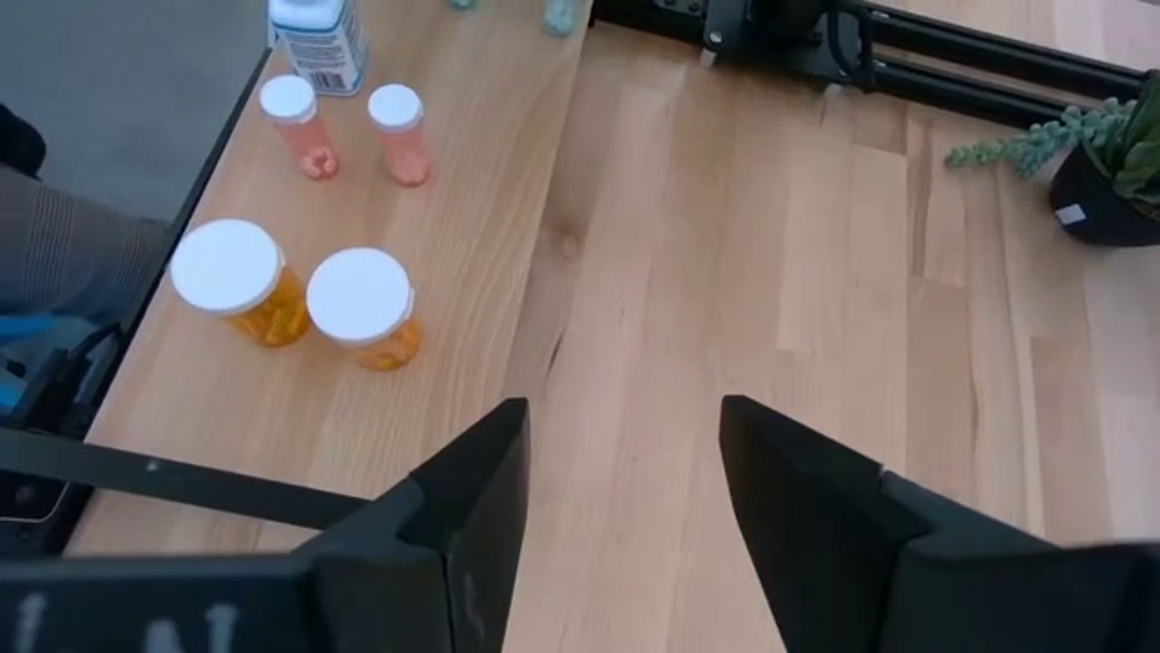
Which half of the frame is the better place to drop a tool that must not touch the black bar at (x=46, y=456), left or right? right
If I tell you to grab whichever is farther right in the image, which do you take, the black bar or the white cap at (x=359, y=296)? the white cap
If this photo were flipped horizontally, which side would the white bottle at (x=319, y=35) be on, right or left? right
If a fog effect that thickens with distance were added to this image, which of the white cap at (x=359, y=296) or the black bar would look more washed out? the white cap
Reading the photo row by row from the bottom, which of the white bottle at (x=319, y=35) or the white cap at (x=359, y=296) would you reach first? the white cap
